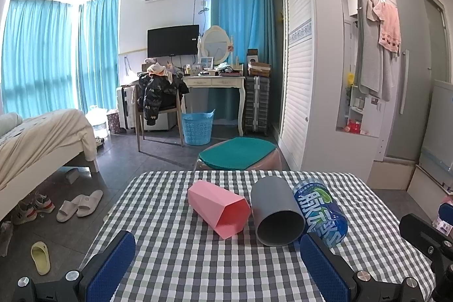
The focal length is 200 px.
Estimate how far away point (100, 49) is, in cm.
244.2
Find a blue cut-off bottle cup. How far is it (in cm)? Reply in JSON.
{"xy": [321, 211], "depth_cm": 25.6}
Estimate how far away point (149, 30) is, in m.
2.149
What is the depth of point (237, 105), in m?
2.482
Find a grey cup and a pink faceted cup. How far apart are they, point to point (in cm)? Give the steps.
Grey cup: at (275, 211), depth ≈ 25.7 cm
Pink faceted cup: at (220, 209), depth ≈ 27.0 cm
Difference across the image ≈ 7.4 cm
Depth difference = 27.0 - 25.7 = 1.3 cm
Straight-line distance = sqrt(difference across the image^2 + depth difference^2) = sqrt(7.4^2 + 1.3^2) = 7.5 cm
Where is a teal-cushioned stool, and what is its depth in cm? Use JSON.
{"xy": [238, 153], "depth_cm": 69.8}
